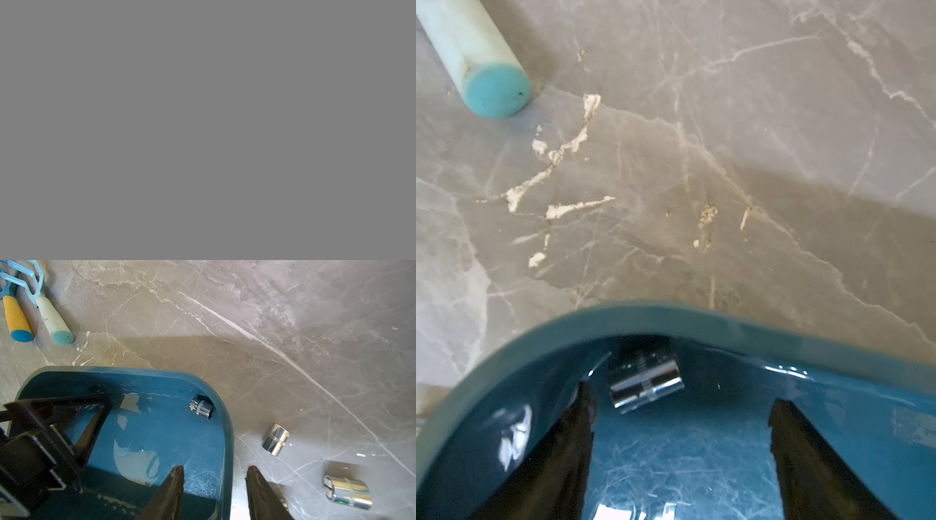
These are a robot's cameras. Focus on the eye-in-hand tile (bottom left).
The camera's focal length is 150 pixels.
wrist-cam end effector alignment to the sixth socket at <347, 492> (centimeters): right 11.2, down 3.5
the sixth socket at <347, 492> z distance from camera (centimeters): 12.0
